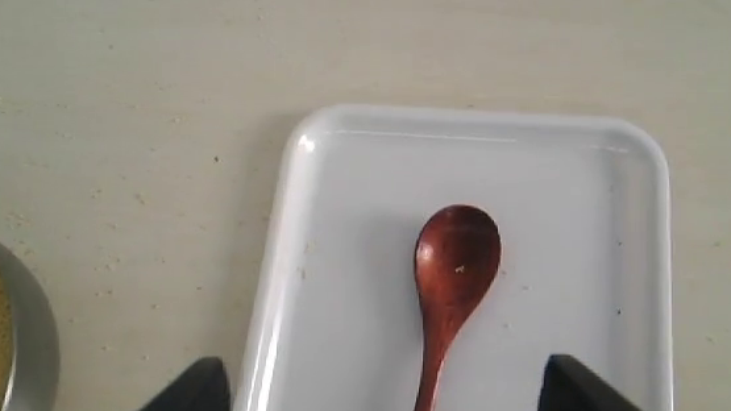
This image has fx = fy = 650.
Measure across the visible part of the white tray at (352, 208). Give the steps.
Real size ~ 19.8 cm
Edge pixels: (248, 339), (671, 361)
Size in the image = sqrt((671 - 248)**2 + (361 - 339)**2) = 424 px
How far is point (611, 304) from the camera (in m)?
0.312
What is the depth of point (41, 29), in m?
0.402
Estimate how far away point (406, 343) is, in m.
0.315
